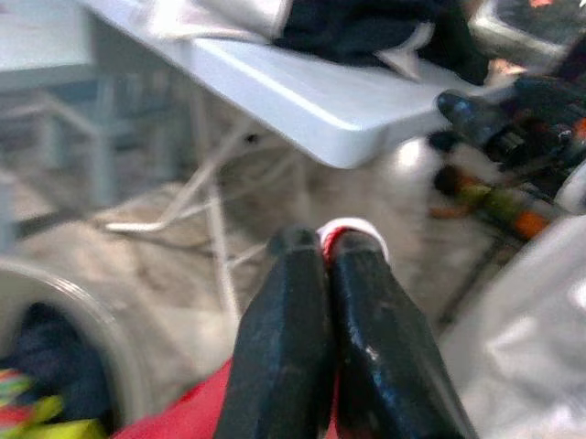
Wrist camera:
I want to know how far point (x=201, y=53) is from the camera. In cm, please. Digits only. 42.8
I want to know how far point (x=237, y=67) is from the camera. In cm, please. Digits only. 40.6
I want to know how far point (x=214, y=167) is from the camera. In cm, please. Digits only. 80.8
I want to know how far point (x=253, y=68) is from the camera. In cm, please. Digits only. 40.4
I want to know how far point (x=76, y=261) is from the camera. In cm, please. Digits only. 101.9
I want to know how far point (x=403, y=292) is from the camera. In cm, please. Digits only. 6.9
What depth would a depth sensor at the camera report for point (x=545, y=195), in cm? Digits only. 23.5
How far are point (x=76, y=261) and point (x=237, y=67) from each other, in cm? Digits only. 86.7
